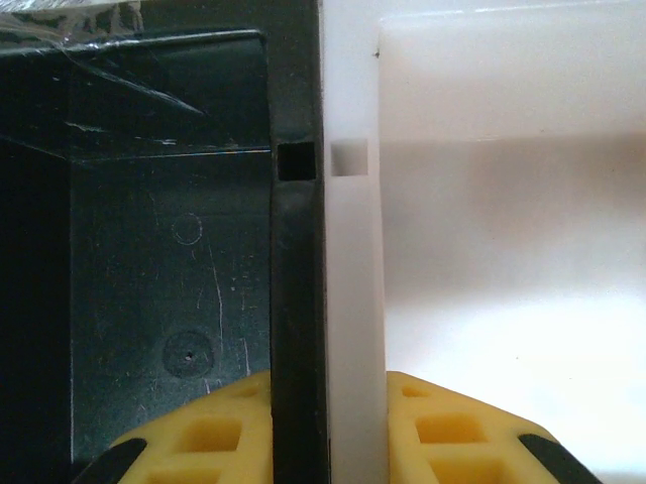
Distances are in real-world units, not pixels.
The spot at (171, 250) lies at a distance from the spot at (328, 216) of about 0.102 metres.
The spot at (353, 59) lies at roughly 0.069 metres from the camera.
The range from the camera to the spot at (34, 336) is 0.142 metres.
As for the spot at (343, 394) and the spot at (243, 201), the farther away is the spot at (243, 201).
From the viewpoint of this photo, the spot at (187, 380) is 0.146 metres away.
